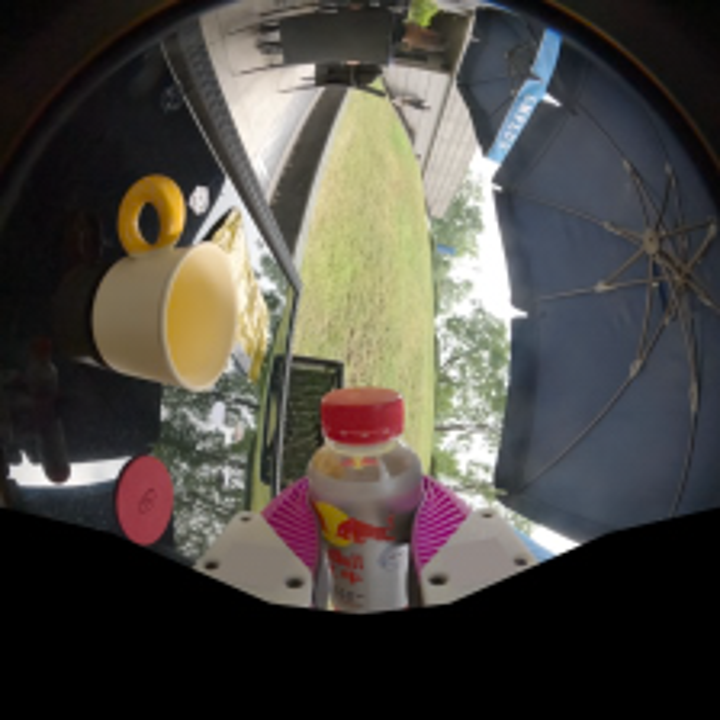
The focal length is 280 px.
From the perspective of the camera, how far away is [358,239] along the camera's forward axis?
352.6cm

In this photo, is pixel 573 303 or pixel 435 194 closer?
pixel 573 303

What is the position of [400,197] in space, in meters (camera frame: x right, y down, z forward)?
(0.769, -3.135, 4.782)

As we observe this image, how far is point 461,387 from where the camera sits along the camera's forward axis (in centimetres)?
529.2

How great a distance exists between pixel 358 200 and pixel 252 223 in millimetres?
3718

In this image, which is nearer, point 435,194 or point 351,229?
point 351,229

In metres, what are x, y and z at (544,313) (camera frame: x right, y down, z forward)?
(1.249, -0.311, 1.591)

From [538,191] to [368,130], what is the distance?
3.59 meters

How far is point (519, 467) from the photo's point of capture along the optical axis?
61.12 inches

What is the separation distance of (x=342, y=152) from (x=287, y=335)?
354.9 cm

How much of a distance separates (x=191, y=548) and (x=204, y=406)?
0.18 m

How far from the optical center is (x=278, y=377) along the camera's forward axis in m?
0.63

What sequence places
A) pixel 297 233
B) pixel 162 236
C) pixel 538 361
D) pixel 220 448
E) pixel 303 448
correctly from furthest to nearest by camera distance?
1. pixel 297 233
2. pixel 538 361
3. pixel 303 448
4. pixel 220 448
5. pixel 162 236

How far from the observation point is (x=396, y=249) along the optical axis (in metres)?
4.59

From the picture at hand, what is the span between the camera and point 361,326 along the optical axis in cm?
360.7

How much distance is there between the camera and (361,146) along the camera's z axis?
3.45 m

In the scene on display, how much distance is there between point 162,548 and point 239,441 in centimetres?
24.1

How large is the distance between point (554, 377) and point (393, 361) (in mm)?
3046

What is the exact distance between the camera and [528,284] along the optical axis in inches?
68.51

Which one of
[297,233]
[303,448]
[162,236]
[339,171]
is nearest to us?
[162,236]

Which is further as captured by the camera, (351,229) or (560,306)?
(351,229)

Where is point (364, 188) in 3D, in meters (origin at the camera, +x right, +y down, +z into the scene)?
(0.064, -2.540, 3.623)

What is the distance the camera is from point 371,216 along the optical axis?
3796mm
